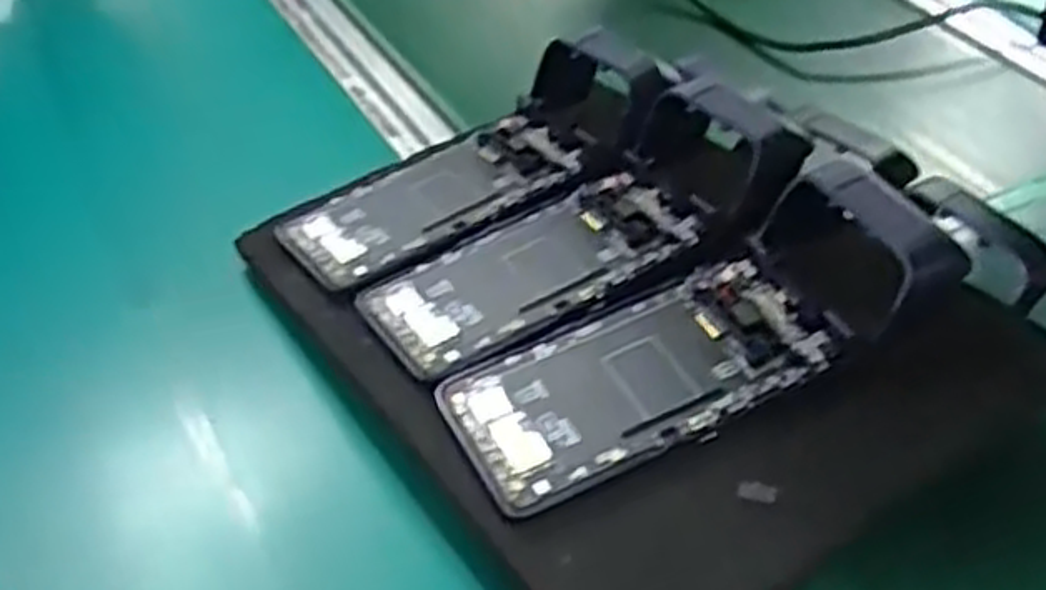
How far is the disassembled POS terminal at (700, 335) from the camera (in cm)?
47.2
